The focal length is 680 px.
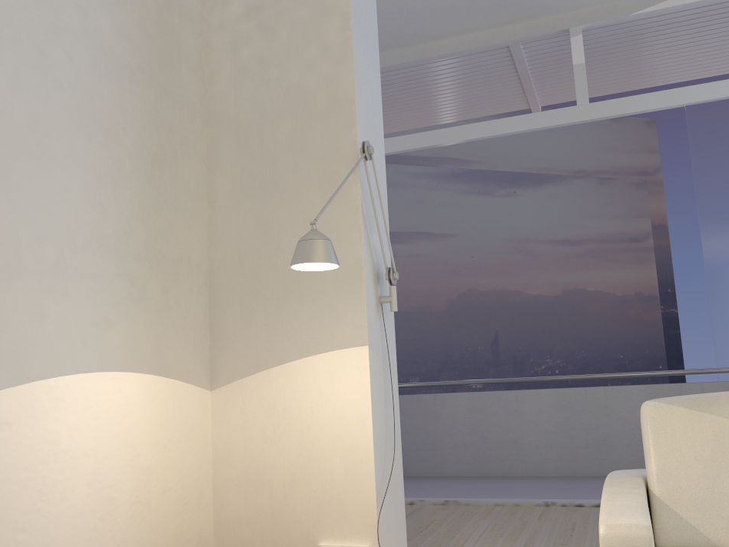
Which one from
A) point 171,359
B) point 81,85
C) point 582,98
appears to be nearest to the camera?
point 81,85

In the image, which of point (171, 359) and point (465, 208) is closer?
point (171, 359)

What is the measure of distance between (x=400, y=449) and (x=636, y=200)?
977 centimetres

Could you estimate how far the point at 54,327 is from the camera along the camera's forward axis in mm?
2099

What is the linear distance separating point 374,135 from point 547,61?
3318 millimetres

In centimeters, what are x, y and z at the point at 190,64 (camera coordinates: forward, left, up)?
(295, 75, 90)

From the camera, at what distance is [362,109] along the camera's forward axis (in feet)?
9.34

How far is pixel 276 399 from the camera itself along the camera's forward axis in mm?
2742

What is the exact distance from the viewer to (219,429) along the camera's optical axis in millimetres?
2814

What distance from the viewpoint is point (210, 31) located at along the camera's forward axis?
308 cm

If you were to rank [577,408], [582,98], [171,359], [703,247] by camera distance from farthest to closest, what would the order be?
[577,408] → [582,98] → [703,247] → [171,359]

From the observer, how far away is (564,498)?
4.83 metres

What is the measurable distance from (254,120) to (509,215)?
26.3 feet

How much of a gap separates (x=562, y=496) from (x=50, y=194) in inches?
161

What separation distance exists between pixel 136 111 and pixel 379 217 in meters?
1.05

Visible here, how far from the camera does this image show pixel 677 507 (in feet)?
7.17

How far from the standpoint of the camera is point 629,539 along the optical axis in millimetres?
1731

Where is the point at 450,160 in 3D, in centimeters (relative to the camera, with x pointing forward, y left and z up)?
(1077, -136, 179)

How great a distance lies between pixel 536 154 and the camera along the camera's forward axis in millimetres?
11349

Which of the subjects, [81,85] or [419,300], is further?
[419,300]

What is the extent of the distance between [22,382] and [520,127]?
4.10 m

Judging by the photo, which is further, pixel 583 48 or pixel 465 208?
pixel 465 208

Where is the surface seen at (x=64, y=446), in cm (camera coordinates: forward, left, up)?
(209, 92, -53)
